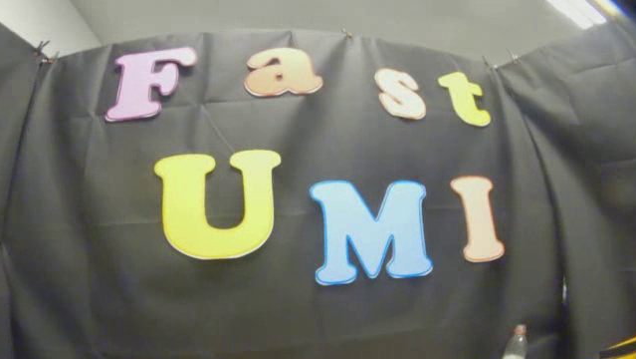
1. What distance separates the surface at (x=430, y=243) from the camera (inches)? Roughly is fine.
38 in.
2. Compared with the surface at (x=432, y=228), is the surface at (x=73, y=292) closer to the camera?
Yes.
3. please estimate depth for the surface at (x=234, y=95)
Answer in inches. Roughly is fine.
38 in.
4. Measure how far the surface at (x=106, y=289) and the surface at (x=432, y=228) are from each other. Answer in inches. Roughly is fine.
40 in.
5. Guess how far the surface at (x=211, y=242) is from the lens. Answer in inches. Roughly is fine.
31 in.
